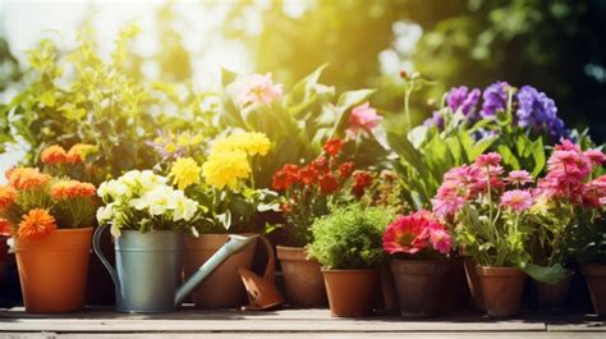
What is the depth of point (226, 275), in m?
2.973
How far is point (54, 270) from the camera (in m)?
2.803
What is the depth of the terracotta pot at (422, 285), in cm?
258.8
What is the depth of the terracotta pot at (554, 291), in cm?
267.4
